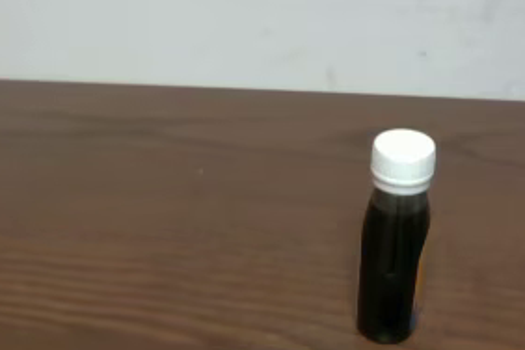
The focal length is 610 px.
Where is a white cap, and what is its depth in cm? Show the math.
Location: (404, 148)
Edge pixels: (403, 129), (403, 194)
Apparent size = 194 - 129 = 65 px
Real size ~ 3.2 cm
Depth = focal length * real size / apparent size = 610 * 3.2 / 65 = 30.0 cm
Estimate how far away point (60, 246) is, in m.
0.408
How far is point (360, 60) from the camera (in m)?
0.591
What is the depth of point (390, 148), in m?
0.281
